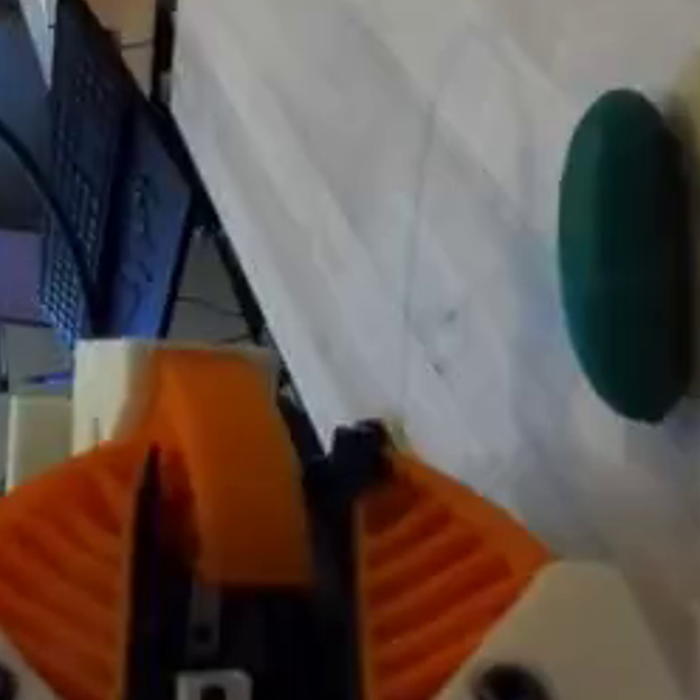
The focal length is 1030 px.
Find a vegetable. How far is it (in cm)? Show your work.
Position in the image: (628, 255)
Endpoints: (629, 88), (629, 419)
Size in pixels = 419 − 88 = 331 px
True size ≈ 9.0 cm
Distance from the camera = focal length × true size ÷ size in pixels = 1030 × 9.0 ÷ 331 = 28.0 cm
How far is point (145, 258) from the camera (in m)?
1.023
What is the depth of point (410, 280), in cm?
45.4
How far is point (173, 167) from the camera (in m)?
0.876
